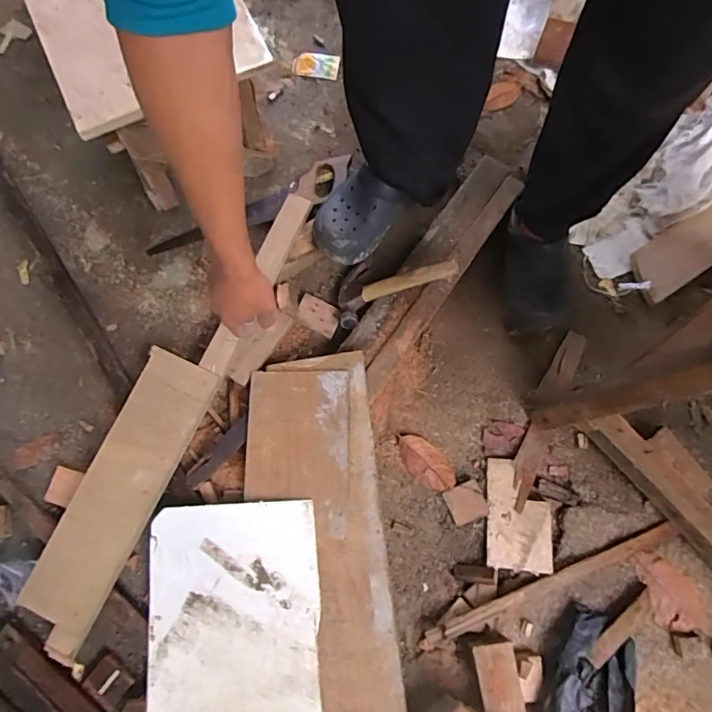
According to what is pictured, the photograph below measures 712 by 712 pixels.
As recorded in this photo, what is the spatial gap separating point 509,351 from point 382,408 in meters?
0.260

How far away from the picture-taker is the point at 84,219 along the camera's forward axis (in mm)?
931

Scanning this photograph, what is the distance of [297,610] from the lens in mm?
705

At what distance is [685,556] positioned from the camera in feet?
2.639

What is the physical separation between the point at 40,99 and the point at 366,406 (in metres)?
0.941

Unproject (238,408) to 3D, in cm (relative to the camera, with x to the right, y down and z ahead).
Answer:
(-20.6, 9.2, 83.4)

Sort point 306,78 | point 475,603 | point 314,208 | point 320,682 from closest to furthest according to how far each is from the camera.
point 320,682, point 475,603, point 314,208, point 306,78

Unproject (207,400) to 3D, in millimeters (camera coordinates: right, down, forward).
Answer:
(-247, 74, 791)

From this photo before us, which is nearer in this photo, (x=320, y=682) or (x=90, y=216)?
(x=320, y=682)

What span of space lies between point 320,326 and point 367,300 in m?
0.098

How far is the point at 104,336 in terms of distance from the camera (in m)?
0.848

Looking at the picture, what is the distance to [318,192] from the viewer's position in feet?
3.130

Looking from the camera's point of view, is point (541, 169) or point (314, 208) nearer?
point (541, 169)

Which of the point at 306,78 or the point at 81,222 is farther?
the point at 306,78

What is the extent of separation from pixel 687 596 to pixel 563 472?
0.833 ft

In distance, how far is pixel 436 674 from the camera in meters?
0.758

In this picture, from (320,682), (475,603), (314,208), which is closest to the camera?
(320,682)

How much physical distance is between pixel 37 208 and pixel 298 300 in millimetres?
540

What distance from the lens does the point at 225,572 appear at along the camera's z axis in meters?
0.727

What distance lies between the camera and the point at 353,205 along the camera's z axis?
0.837 metres

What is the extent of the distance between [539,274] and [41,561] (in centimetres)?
94.3

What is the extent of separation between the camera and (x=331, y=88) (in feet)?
3.356

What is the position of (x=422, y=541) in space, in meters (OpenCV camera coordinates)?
(0.112, 0.313, 0.817)
